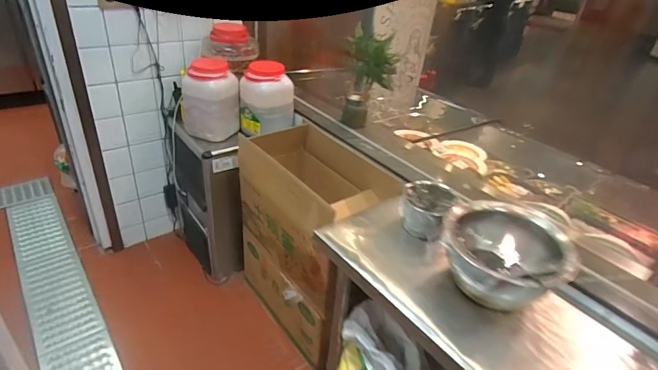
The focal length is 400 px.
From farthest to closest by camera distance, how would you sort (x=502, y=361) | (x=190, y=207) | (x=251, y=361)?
(x=190, y=207) > (x=251, y=361) > (x=502, y=361)

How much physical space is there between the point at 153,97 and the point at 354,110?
37.86 inches

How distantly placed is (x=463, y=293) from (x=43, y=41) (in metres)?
1.837

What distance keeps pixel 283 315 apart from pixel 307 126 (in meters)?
0.805

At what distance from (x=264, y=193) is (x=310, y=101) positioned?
0.819 meters

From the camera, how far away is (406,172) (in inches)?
57.56

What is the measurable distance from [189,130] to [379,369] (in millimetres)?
1216

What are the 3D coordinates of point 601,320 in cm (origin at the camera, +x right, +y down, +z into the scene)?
(64.6, 32.2, 95.2)

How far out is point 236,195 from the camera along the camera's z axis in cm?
177.7

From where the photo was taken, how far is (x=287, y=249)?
1466 millimetres

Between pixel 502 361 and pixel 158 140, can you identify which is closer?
pixel 502 361

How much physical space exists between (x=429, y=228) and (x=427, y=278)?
142 millimetres

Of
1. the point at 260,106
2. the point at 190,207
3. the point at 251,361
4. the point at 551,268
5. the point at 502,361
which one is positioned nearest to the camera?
the point at 502,361

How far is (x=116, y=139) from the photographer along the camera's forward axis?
1.896m

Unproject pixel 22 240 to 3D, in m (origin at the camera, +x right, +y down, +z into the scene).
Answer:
(-1.603, 0.291, 2.103)

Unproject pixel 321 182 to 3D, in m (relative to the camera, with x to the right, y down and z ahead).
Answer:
(-0.033, -0.013, 1.778)

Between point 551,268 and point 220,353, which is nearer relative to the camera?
point 551,268

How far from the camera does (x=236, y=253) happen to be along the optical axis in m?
1.914

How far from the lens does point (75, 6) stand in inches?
63.16

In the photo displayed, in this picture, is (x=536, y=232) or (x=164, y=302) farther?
(x=164, y=302)

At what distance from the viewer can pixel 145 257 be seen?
2086 mm

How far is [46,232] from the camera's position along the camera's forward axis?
217.9 cm

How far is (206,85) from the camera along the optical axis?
1646 millimetres
